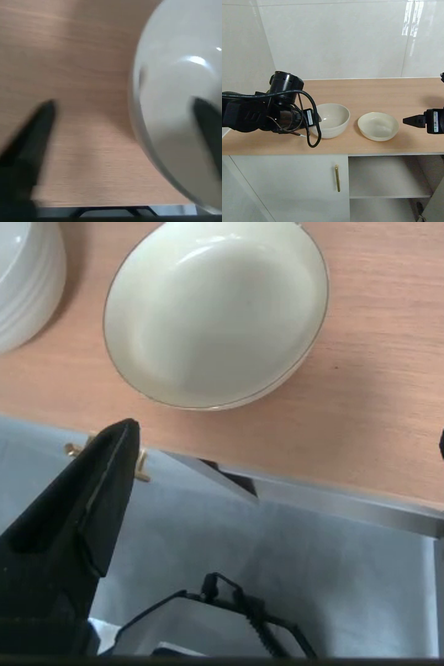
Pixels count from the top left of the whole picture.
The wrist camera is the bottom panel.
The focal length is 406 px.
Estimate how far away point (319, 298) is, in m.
0.23
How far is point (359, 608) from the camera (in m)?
0.91
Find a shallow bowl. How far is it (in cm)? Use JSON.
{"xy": [216, 309], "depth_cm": 24.6}
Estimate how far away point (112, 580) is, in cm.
104.7
